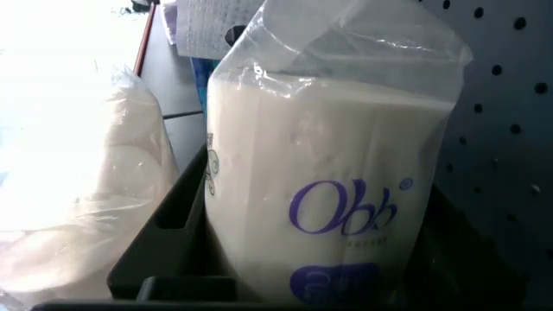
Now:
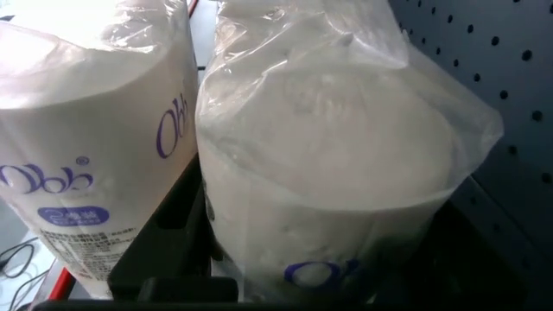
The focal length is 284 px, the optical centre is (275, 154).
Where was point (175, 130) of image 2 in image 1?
hidden
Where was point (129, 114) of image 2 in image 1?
hidden
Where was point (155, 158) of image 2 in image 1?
hidden
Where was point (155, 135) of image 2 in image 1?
hidden
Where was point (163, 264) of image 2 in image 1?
on the gripper
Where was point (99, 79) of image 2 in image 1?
[122, 233]
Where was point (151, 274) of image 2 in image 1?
on the gripper
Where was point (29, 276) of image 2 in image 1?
out of view
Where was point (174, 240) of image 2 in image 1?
on the gripper
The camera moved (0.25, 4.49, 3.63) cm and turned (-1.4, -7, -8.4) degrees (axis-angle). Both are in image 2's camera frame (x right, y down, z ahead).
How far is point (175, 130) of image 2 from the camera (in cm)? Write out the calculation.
Match in image 1: hidden, so can't triangulate
Estimated depth ~ 12.3 cm
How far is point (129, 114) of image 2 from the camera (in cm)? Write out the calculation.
Match in image 1: hidden, so can't triangulate
Estimated depth ~ 9.7 cm
